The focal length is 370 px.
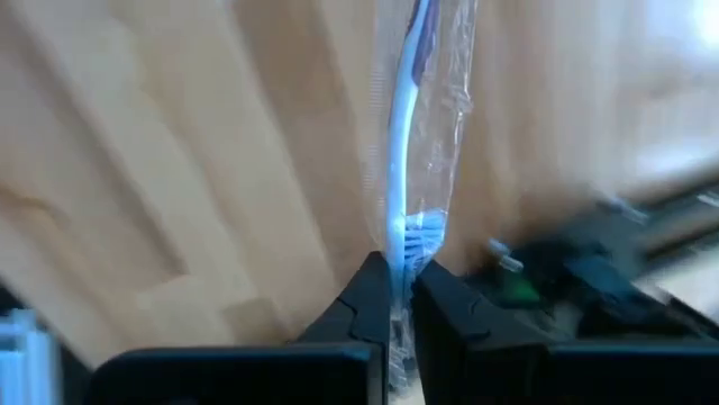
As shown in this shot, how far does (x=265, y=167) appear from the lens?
22.1cm

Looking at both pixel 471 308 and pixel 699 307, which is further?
pixel 699 307

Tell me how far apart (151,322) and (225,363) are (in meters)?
0.261

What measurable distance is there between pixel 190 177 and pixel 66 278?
101 mm

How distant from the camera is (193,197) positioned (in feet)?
0.715

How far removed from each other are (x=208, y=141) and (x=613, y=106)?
0.280 metres

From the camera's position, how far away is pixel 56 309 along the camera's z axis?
227 millimetres

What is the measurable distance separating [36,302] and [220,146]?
0.500ft

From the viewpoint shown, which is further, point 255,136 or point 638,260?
point 638,260

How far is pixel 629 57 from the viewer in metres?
0.250

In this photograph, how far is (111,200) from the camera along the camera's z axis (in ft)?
0.680

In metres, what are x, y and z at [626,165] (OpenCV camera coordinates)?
(0.211, -0.029, 0.291)

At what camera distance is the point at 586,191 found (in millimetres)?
293

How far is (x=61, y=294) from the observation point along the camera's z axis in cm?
22.3

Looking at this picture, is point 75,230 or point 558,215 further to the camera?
point 558,215

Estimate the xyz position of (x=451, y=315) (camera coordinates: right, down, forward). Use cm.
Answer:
(1.5, 2.1, 6.6)

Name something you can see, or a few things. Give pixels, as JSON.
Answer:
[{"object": "white-blue toothbrush", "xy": [399, 135]}]

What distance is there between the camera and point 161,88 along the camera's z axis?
0.621 feet
